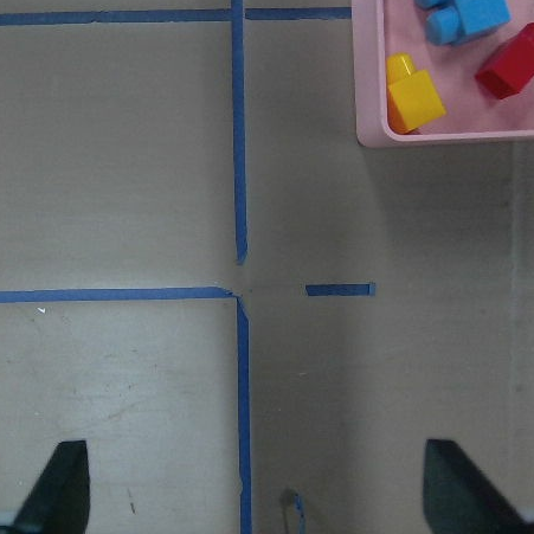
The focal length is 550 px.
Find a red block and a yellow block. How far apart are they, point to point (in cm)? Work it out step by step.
Red block: pixel (520, 57), depth ≈ 43.8 cm
Yellow block: pixel (416, 104), depth ≈ 41.2 cm
Gap across the image ≈ 10.4 cm
Depth gap = 43.8 - 41.2 = 2.6 cm
Straight-line distance = √(gap across the image² + depth gap²) = √(10.4² + 2.6²) = 10.7 cm
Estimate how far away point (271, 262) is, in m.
0.48
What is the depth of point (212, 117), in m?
0.48
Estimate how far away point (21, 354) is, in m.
0.49
